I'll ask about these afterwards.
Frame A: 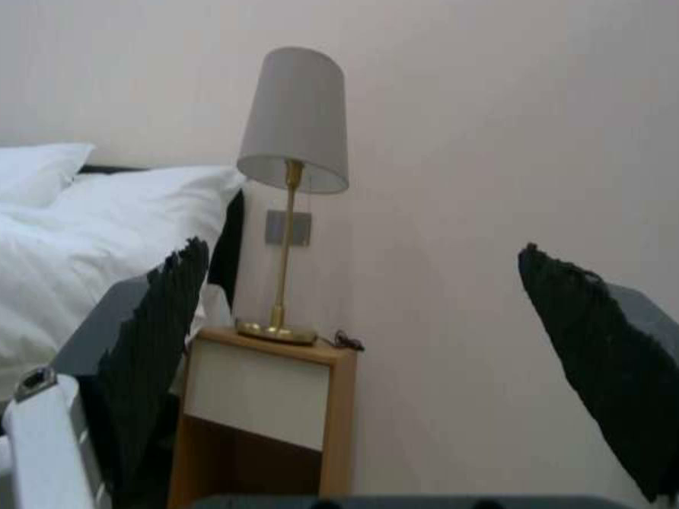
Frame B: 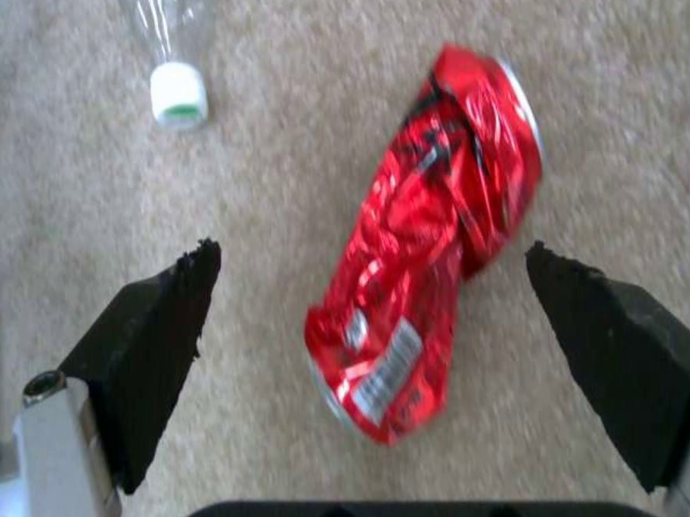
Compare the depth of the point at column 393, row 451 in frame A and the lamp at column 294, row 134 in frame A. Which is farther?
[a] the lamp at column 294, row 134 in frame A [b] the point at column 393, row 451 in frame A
[b]
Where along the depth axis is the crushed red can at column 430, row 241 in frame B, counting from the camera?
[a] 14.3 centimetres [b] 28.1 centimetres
[a]
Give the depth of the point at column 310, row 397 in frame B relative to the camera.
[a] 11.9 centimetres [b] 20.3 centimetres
[b]
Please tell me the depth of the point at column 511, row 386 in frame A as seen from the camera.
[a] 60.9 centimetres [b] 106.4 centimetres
[b]
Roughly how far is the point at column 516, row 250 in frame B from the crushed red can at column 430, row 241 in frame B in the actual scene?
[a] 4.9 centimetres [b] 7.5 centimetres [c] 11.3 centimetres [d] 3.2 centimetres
[a]
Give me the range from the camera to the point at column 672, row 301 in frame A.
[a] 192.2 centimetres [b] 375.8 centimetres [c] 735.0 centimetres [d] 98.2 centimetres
[d]
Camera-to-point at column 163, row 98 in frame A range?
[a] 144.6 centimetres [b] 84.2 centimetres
[a]
